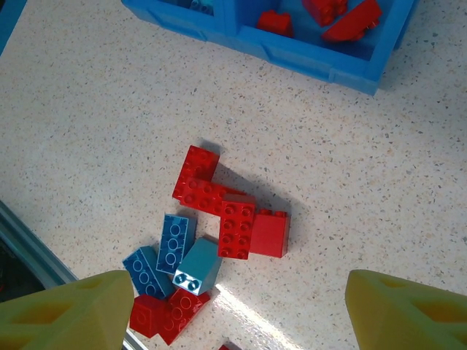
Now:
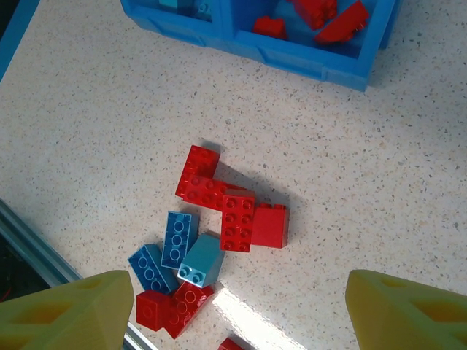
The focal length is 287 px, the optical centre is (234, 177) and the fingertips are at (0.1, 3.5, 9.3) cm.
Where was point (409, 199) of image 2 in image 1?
[416, 210]
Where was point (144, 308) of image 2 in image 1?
[137, 314]
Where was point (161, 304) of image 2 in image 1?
[155, 310]
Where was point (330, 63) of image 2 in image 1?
[339, 65]
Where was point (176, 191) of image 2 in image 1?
[173, 193]
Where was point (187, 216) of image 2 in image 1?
[184, 219]
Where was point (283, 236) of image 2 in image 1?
[283, 244]
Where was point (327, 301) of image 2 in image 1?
[326, 312]
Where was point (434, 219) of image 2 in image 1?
[442, 232]
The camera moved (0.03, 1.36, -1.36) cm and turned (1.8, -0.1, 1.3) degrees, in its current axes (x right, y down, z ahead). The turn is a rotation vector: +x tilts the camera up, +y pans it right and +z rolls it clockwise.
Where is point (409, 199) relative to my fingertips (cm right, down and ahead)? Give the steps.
In image 1: (416, 210)
Lens distortion: small
Corrected for the turn = (416, 210) rotated by (-1.8, 0.1, -1.3) degrees = (418, 215)
Disparity in y = 215 - 199 = 16 px
Pixels from centre = 215 - 177 = 38 px
Depth = (focal length * move down - pixels from centre * move ahead) / disparity = (287 * 1.36 - 38 * (-1.36)) / 16 = (390.32 - (-51.68)) / 16 = 442 / 16 = 27.6 cm
Right of the camera ~ 17.1 cm
Down from the camera ~ 2.1 cm
Offset = (right, down, depth) - fingertips = (17.1, 2.1, 27.6) - (0.1, 3.5, 9.3) = (17.0, -1.4, 18.3) cm
If I closed now, would that point be between the fingertips? no
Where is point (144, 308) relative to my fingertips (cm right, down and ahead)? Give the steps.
In image 1: (137, 314)
Lens distortion: small
Corrected for the turn = (137, 314) rotated by (-1.8, 0.1, -1.3) degrees = (139, 327)
Disparity in y = 327 - 308 = 19 px
Pixels from centre = 327 - 177 = 150 px
Depth = (focal length * move down - pixels from centre * move ahead) / disparity = (287 * 1.36 - 150 * (-1.36)) / 19 = (390.32 - (-204)) / 19 = 594.32 / 19 = 31.3 cm
Right of the camera ~ -10.0 cm
Down from the camera ~ 14.4 cm
Offset = (right, down, depth) - fingertips = (-10.0, 14.4, 31.3) - (0.1, 3.5, 9.3) = (-10.1, 10.9, 22.0) cm
If I closed now, would that point be between the fingertips? no
